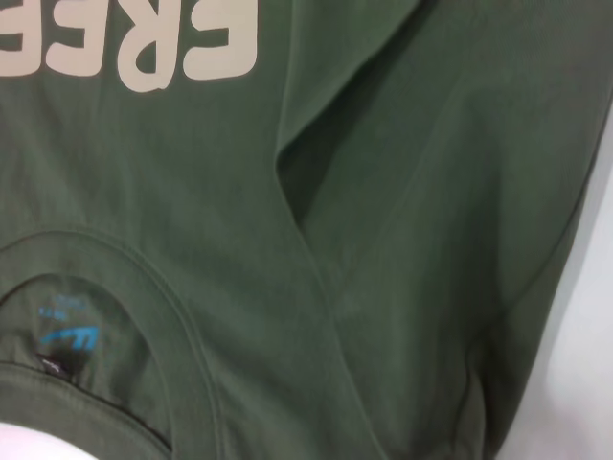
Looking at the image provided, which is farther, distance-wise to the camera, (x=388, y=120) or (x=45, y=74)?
(x=45, y=74)

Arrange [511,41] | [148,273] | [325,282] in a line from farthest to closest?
[148,273], [325,282], [511,41]

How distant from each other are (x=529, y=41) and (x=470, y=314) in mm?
89

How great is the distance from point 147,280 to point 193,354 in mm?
39

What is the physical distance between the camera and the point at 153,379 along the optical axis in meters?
0.251

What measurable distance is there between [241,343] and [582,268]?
0.128 metres

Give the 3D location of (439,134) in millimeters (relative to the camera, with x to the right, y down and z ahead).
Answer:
(42, -33, 194)

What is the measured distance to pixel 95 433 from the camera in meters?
0.263

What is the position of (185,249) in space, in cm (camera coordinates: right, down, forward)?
(-5.3, 0.7, 24.4)

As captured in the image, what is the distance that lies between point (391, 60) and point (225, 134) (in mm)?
74

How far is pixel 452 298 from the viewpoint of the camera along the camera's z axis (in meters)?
0.192

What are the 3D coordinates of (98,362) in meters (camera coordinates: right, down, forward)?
(-0.096, 0.059, 0.264)

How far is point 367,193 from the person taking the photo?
0.210 meters

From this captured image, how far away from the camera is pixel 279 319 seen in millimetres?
226

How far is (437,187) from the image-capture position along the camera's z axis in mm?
190

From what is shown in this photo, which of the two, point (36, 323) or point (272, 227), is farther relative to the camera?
point (36, 323)

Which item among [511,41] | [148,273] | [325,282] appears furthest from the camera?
[148,273]

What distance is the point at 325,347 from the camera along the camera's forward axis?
0.716 feet

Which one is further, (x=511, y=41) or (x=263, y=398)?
(x=263, y=398)

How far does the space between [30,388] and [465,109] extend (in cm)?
23.5

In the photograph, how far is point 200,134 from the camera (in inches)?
9.53

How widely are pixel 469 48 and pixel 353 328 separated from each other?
0.341 ft

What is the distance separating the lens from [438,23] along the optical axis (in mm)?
198
